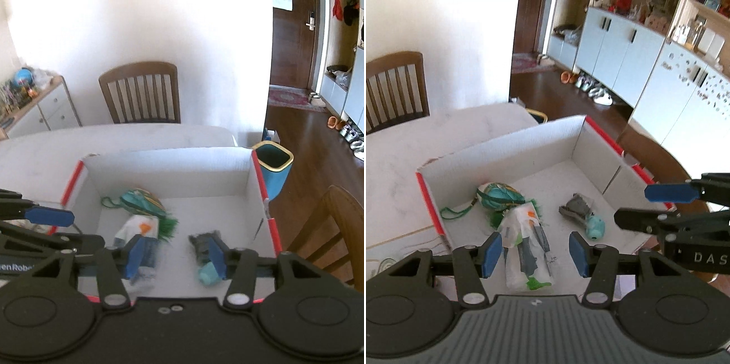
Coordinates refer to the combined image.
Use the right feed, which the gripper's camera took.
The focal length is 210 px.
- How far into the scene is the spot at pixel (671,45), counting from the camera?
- 1.193 metres
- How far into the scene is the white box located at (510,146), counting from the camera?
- 0.297 metres
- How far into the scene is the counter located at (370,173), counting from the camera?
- 0.312 metres
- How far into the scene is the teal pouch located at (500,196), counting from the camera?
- 0.273 metres
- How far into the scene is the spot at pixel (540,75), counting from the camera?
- 2.273 metres
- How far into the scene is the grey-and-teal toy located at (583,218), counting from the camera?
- 0.314 metres
